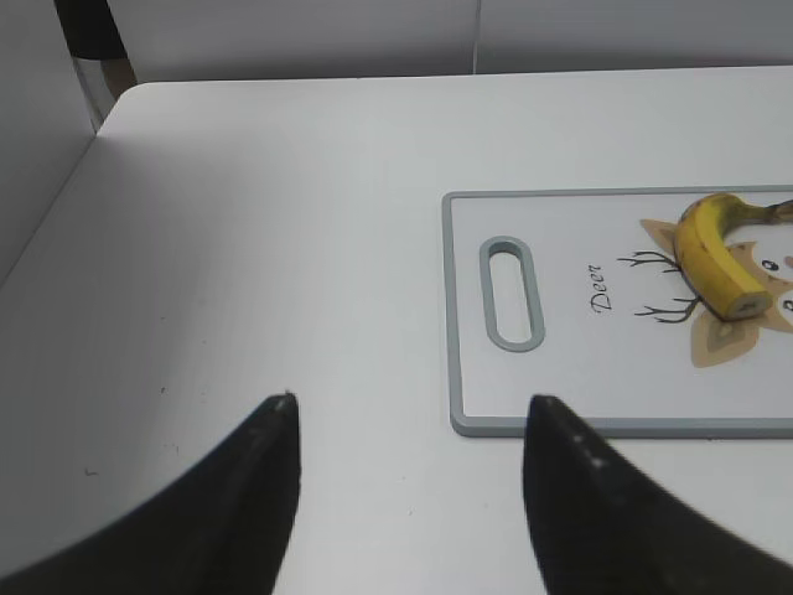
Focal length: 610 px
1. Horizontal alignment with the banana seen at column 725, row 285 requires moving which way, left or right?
Right.
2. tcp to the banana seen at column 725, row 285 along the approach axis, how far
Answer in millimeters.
285 millimeters.
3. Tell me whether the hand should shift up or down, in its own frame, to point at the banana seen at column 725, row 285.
Down.
